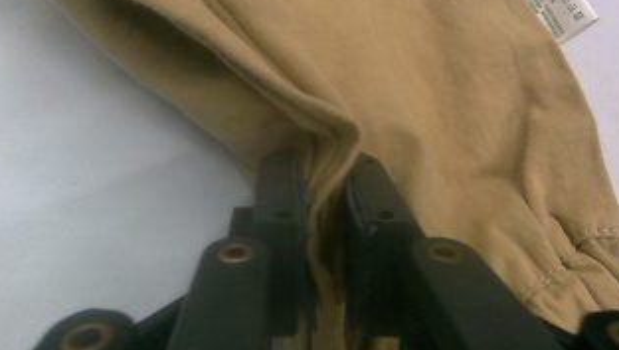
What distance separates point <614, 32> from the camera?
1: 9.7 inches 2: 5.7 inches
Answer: 1
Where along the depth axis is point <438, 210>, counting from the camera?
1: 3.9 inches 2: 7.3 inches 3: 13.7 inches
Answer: 1
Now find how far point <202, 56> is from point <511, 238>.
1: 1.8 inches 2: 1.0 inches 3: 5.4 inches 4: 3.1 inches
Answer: 4
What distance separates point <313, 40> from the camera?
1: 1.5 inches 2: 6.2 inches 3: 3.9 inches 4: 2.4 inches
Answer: 3
